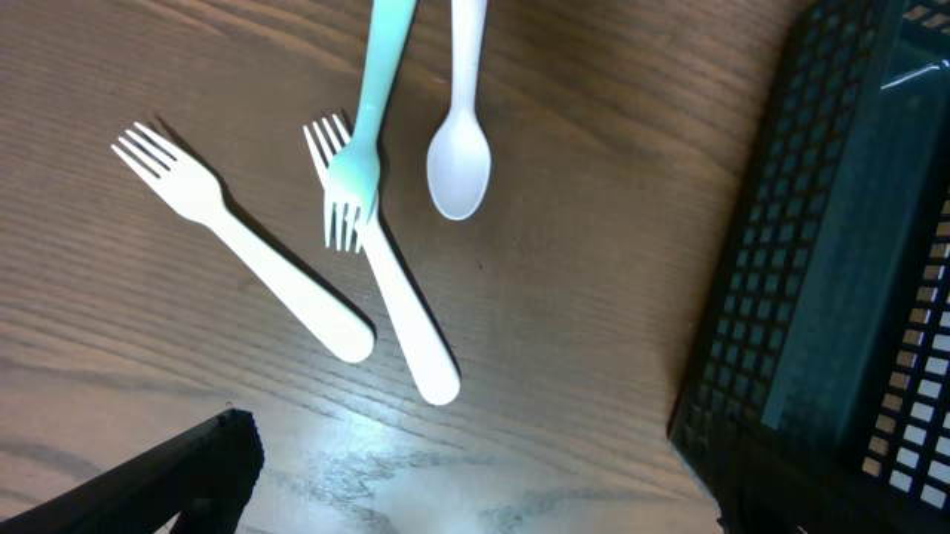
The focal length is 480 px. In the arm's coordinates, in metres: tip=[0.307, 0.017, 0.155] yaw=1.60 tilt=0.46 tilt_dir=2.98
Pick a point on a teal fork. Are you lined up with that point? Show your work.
Teal fork: at (348, 195)
Going straight down, the gripper lands at: (447, 329)
Error right in the image ≈ -0.050 m
Error up in the image ≈ 0.069 m
Image right, in the arm's axes = (cos(yaw), sin(yaw)) = (cos(1.60), sin(1.60)) = (-0.029, 1.000)
Image up, in the arm's axes = (-sin(yaw), cos(yaw)) = (-1.000, -0.029)
Move = error right · image right + error up · image up = -0.050 · (-0.029, 1.000) + 0.069 · (-1.000, -0.029) = (-0.068, -0.052) m
Goal = tip + move = (0.307, 0.017) + (-0.068, -0.052) = (0.239, -0.035) m
Length of the move = √((-0.068)² + (-0.052)²) = 0.086 m
Lined up (within 0.02 m)? 0.086 ≥ 0.02, so no
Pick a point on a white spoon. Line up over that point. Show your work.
White spoon: at (460, 155)
Going straight down, the gripper lands at: (447, 329)
Error right in the image ≈ 0.007 m
Error up in the image ≈ 0.092 m
Image right, in the arm's axes = (cos(yaw), sin(yaw)) = (cos(1.60), sin(1.60)) = (-0.029, 1.000)
Image up, in the arm's axes = (-sin(yaw), cos(yaw)) = (-1.000, -0.029)
Move = error right · image right + error up · image up = 0.007 · (-0.029, 1.000) + 0.092 · (-1.000, -0.029) = (-0.092, 0.004) m
Goal = tip + move = (0.307, 0.017) + (-0.092, 0.004) = (0.215, 0.021) m
Length of the move = √((-0.092)² + 0.004²) = 0.092 m
Lined up before moving (within 0.02 m)? 0.092 ≥ 0.02, so no
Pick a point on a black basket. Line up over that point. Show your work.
Black basket: at (809, 427)
Going straight down, the gripper lands at: (447, 329)
Error right in the image ≈ 0.209 m
Error up in the image ≈ -0.058 m
Image right, in the arm's axes = (cos(yaw), sin(yaw)) = (cos(1.60), sin(1.60)) = (-0.029, 1.000)
Image up, in the arm's axes = (-sin(yaw), cos(yaw)) = (-1.000, -0.029)
Move = error right · image right + error up · image up = 0.209 · (-0.029, 1.000) + (-0.058) · (-1.000, -0.029) = (0.052, 0.211) m
Goal = tip + move = (0.307, 0.017) + (0.052, 0.211) = (0.359, 0.228) m
Length of the move = √(0.052² + 0.211²) = 0.217 m
Lined up before moving (within 0.02 m)? 0.217 ≥ 0.02, so no
